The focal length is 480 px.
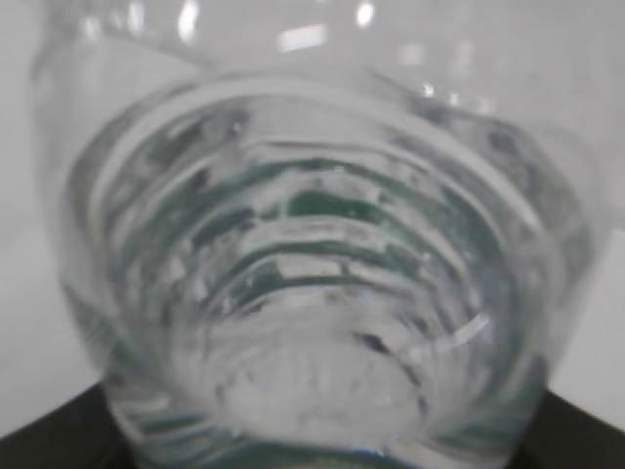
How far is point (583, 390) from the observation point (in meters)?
0.302

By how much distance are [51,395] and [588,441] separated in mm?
295

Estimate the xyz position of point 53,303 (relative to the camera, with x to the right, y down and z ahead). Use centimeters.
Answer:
(-17.4, 5.7, 32.1)

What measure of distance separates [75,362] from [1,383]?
0.041 metres

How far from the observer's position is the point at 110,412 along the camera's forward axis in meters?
0.072

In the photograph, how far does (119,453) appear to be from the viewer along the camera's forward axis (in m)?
0.063

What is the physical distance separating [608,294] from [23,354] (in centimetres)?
40.3

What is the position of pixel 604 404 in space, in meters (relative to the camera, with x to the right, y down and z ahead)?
(0.178, 0.115, 0.296)

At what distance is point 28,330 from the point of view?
0.307 meters

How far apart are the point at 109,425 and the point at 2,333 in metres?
0.292

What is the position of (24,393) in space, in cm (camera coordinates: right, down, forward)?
(-16.7, 10.1, 27.8)

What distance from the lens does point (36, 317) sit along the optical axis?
314 mm

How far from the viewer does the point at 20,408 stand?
10.67 inches

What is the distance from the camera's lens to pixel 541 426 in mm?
66

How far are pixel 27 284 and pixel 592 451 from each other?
1.164ft

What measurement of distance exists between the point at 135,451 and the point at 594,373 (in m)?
0.325

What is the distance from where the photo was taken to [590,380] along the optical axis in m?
0.307

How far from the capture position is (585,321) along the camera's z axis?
341 millimetres
